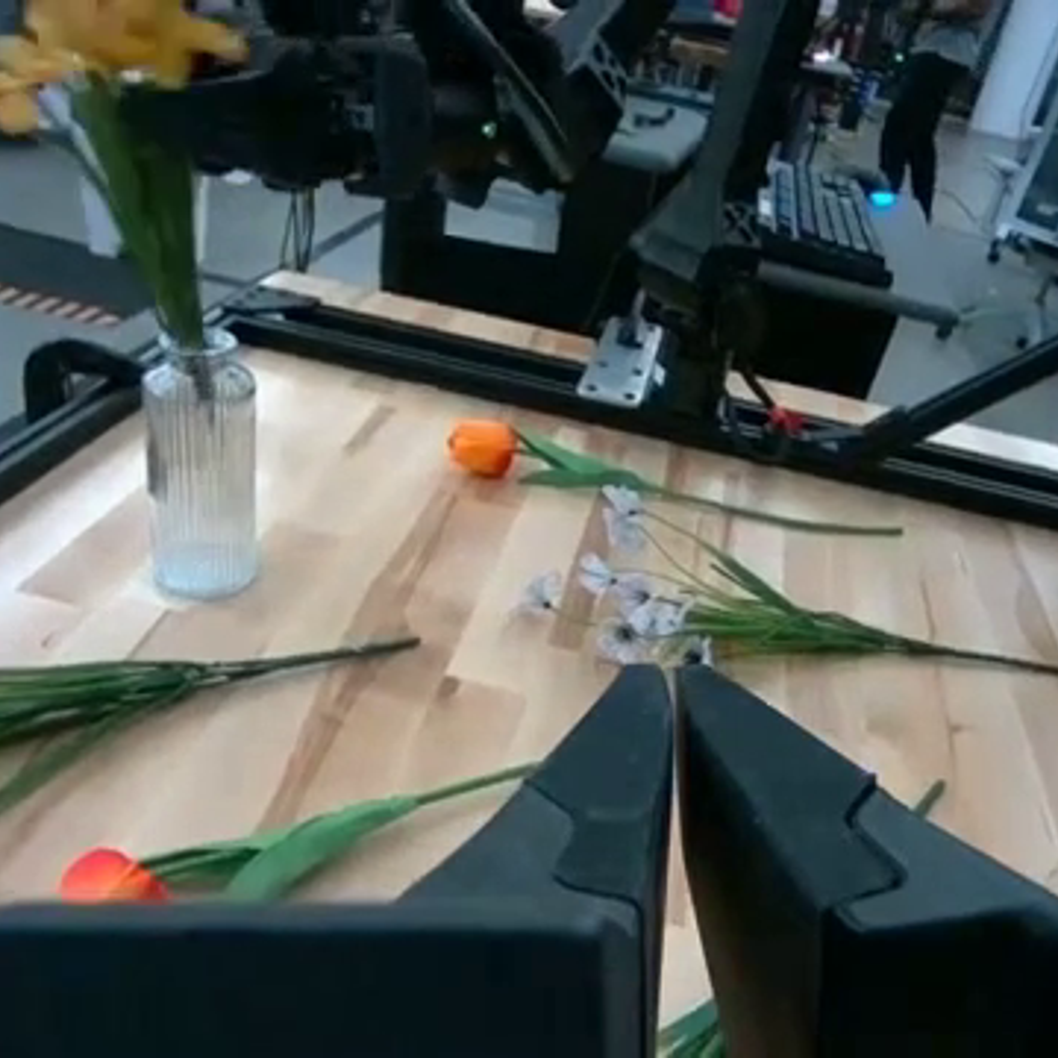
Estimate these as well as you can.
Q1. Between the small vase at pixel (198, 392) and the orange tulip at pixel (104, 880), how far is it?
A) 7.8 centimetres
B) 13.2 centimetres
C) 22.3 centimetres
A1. C

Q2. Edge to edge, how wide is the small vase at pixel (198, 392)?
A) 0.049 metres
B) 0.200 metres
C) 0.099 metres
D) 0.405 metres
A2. A

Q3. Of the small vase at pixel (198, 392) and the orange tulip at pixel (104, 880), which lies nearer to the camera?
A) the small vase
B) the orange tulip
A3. B

